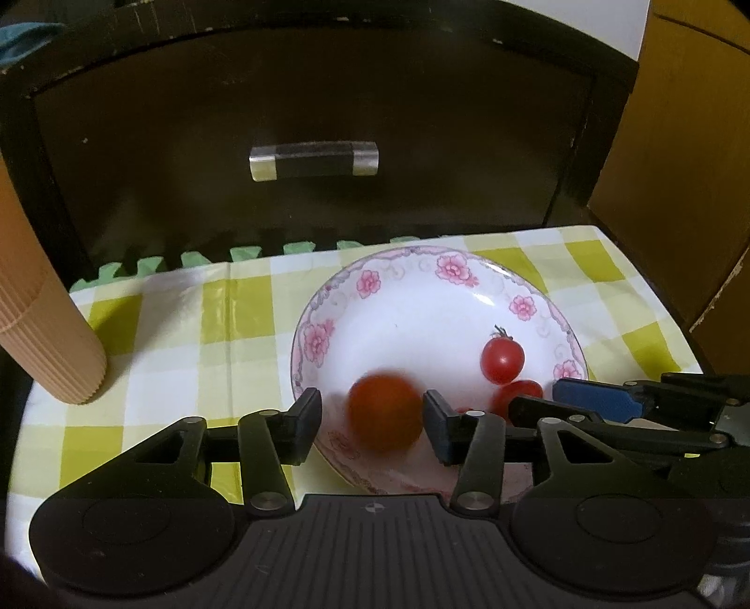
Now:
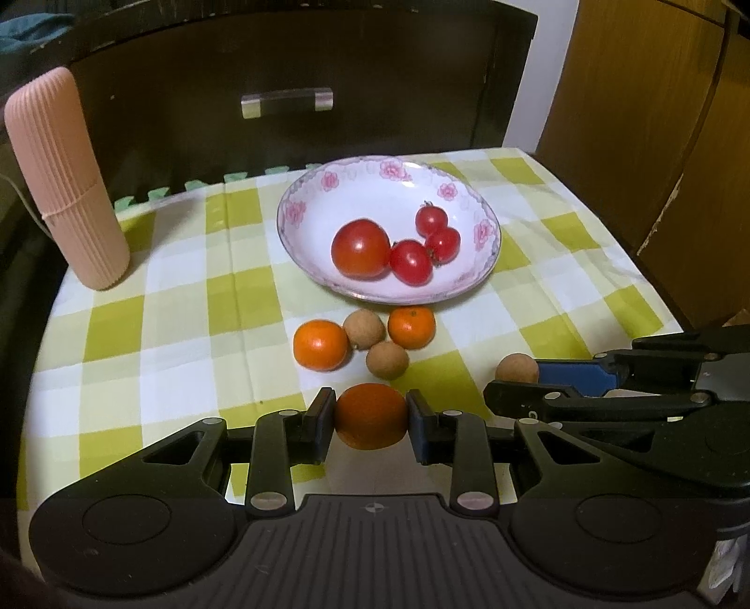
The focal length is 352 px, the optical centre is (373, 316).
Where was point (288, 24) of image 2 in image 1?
[318, 47]
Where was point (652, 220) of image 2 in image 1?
[710, 296]
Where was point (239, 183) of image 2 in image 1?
[248, 265]
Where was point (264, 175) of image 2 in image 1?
[281, 256]
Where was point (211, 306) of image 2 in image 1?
hidden
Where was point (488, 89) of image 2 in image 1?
[574, 155]
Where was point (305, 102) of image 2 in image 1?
[339, 163]
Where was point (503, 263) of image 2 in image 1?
hidden
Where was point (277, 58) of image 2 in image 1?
[301, 96]
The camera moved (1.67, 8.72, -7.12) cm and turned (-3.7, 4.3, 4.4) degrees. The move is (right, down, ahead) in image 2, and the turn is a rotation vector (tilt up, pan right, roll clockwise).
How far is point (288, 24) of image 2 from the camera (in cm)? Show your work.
Match in image 1: (318, 47)
Lens distortion: too large to triangulate
Estimated depth ≈ 22.5 cm
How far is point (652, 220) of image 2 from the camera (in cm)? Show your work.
Match in image 1: (710, 296)
Lens distortion: too large to triangulate
Estimated depth ≈ 54.8 cm
